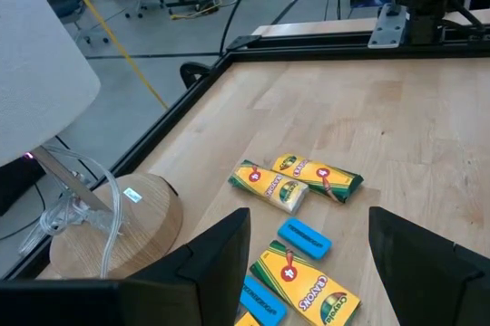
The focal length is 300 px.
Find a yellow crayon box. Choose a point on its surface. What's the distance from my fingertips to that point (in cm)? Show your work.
Where the fingertips would meet: at (307, 217), depth ≈ 11.0 cm
Yellow crayon box: at (325, 302), depth ≈ 23.7 cm
Ahead = object depth - fingertip depth = 23.7 - 11.0 = 12.7 cm
Right of the fingertips ≈ 2.7 cm
Down from the fingertips ≈ 9.2 cm
Total distance = sqrt(ahead^2 + right^2 + down^2) = sqrt(12.7^2 + 2.7^2 + 9.2^2) = 15.9 cm
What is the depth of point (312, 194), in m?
0.33
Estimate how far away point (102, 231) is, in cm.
31.4
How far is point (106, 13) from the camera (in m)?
4.52
